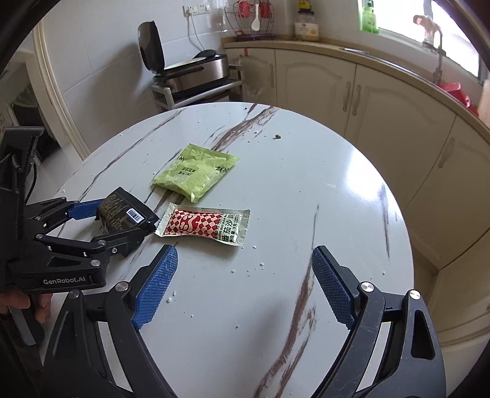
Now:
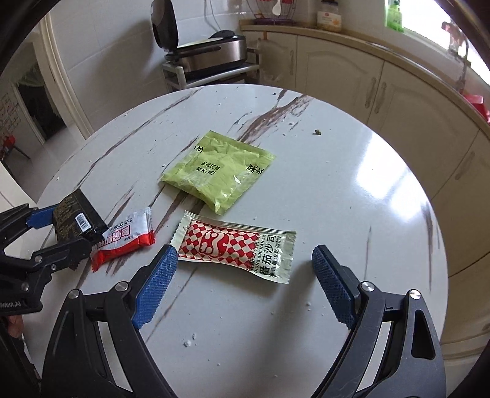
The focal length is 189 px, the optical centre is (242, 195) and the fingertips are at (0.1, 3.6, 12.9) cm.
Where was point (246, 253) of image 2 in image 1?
[212, 226]
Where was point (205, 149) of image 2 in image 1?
[186, 158]
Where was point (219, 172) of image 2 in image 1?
[195, 173]
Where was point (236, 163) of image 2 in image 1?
[208, 166]
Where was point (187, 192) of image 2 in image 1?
[172, 190]
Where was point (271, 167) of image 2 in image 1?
[235, 167]
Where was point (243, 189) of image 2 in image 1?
[212, 183]
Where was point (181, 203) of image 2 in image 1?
[168, 198]
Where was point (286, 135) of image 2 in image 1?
[250, 142]
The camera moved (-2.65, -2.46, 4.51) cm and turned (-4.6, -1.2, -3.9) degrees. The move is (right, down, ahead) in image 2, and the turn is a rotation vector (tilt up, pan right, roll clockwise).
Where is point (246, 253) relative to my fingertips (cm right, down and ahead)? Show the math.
Match in image 1: (212, 226)
Lens distortion: small
Without the rotation = (212, 226) rotated by (4.6, 1.2, 3.9) degrees = (215, 209)
Shift in y = 209 - 253 = -44 px
Pixels from centre = 209 - 195 = 14 px
Depth = (focal length * move down - pixels from centre * move ahead) / shift = (189 * (-2.46) - 14 * 4.51) / (-44) = (-464.94 - 63.14) / (-44) = -528.08 / (-44) = 12.0 cm
Right of the camera = (x - centre x) * depth / focal length = (246 - 242) * 12.0 / 189 = 0.3 cm
Down from the camera = (y - centre y) * depth / focal length = (253 - 195) * 12.0 / 189 = 3.7 cm
From the fingertips = (right, down, depth) - fingertips = (0.3, 3.7, 12.0) - (0.1, 3.6, 12.9) = (0.2, 0.1, -0.9) cm
Would the fingertips close on that exact spot? yes
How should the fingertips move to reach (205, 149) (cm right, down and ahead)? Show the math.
Match in image 1: (186, 158)
Lens distortion: too large to triangulate
Depth ~ 18.4 cm
Right of the camera ~ -3.7 cm
Down from the camera ~ -4.7 cm
From the fingertips = (right, down, depth) - fingertips = (-3.7, -4.7, 18.4) - (0.1, 3.6, 12.9) = (-3.8, -8.3, 5.5) cm
Would the fingertips close on that exact spot? no
